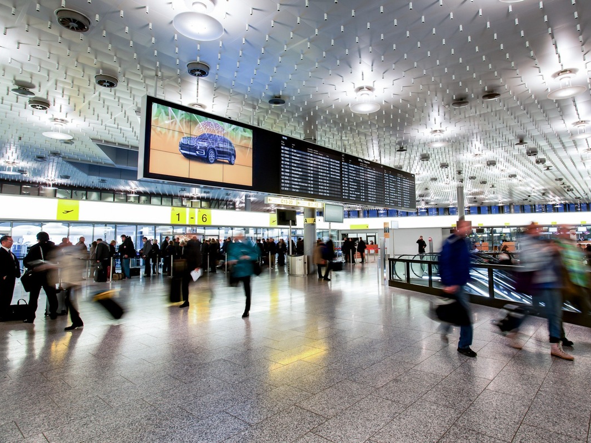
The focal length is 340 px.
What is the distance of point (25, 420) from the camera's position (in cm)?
288

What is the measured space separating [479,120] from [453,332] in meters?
6.97

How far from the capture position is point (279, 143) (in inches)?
322

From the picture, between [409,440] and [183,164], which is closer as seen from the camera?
[409,440]

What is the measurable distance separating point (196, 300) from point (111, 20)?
648 centimetres

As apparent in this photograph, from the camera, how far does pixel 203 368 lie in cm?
404

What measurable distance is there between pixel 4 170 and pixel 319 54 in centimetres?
1693

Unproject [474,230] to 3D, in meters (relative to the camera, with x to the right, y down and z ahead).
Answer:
(16.58, 0.79, 31.43)

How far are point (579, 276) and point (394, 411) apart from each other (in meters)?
3.62

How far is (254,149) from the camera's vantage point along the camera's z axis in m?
7.63

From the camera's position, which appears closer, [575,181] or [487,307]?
[487,307]

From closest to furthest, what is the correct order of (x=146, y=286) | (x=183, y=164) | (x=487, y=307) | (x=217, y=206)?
(x=183, y=164), (x=487, y=307), (x=146, y=286), (x=217, y=206)

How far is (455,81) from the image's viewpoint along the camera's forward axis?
24.4 feet

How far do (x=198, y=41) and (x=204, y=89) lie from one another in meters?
1.84

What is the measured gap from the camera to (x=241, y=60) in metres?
6.40

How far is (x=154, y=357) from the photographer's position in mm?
4485

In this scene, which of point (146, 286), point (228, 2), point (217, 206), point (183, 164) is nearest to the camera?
point (228, 2)

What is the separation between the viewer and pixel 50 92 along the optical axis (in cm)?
760

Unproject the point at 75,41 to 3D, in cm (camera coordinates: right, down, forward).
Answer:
(-369, -302, 566)

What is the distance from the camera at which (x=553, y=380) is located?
360 centimetres

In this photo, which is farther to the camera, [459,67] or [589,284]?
[459,67]

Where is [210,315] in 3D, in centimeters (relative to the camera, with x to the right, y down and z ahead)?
(-180, 198, 713)

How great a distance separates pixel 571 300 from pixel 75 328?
8.73m
